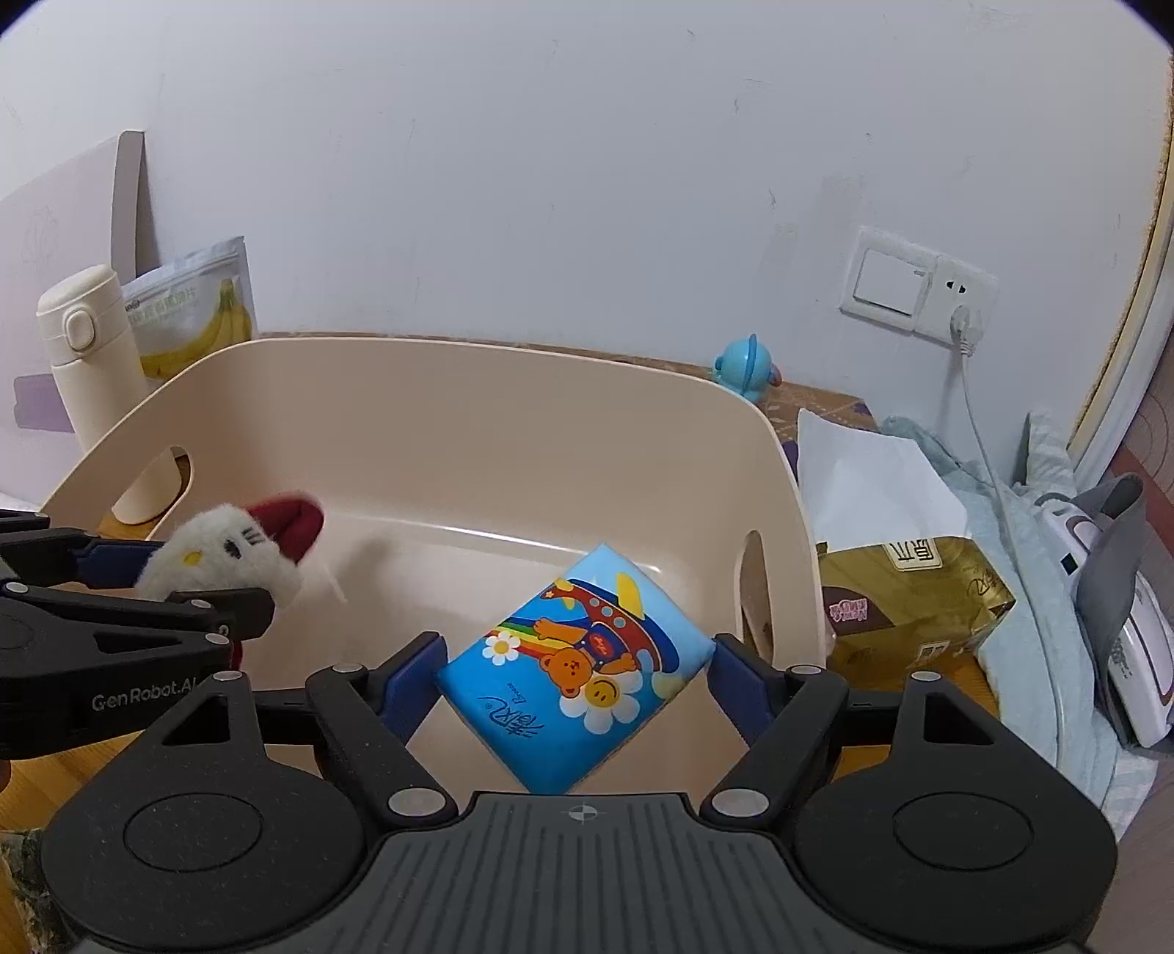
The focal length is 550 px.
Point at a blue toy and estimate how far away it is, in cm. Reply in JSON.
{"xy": [745, 368], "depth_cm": 42.2}
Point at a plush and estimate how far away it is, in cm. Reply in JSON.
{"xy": [221, 551], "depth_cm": 16.5}
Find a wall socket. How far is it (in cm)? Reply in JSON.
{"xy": [954, 301], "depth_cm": 42.9}
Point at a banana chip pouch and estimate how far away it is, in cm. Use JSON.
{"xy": [195, 312], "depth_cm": 32.1}
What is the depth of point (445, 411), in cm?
27.4
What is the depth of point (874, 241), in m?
0.412
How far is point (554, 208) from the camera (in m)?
0.440
